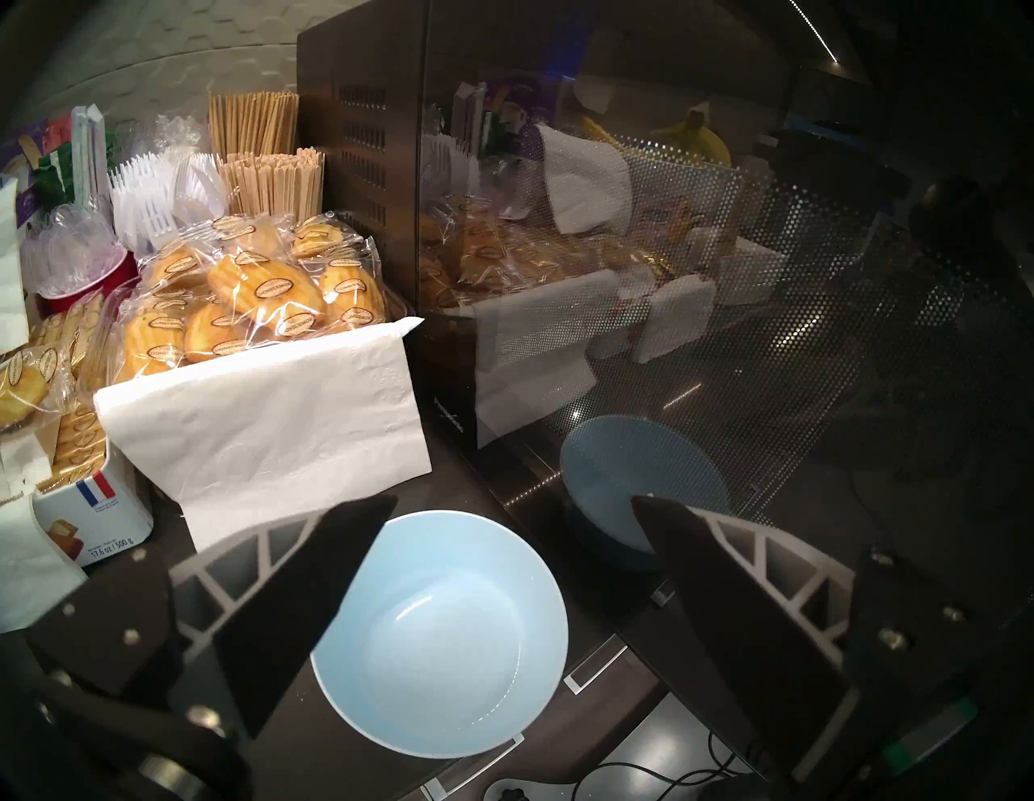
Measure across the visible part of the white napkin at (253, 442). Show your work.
Actual size ≈ 16.4 cm
Endpoints: (141, 471), (416, 402)
Apparent size = √((416 - 141)² + (471 - 402)²) = 284 px
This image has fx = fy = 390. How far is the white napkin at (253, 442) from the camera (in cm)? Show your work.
Depth = focal length · actual size / apparent size = 390 · 16.4 / 284 = 22.5 cm
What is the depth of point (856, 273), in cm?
9.7
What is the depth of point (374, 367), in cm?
23.5
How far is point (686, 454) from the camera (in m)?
0.168
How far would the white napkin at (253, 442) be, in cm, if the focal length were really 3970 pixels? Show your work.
Depth = focal length · actual size / apparent size = 3970 · 16.4 / 284 = 229.3 cm
